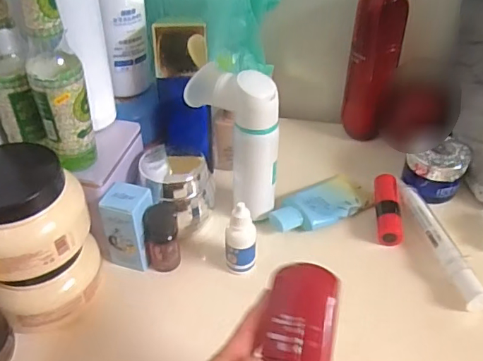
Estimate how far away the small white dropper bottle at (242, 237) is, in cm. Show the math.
Opposite edges: (240, 202), (240, 273)
True span ≈ 5.7 cm
Span in pixels = 273 − 202 = 71 px
Focal length ≈ 490 px
Depth = focal length × true span / span in pixels = 490 × 5.7 / 71 = 39.3 cm
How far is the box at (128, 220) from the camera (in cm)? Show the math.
Opposite edges: (126, 182), (120, 266)
True span ≈ 7.0 cm
Span in pixels = √((126 − 120)² + (266 − 182)²) = 84 px
Depth = focal length × true span / span in pixels = 490 × 7.0 / 84 = 40.8 cm
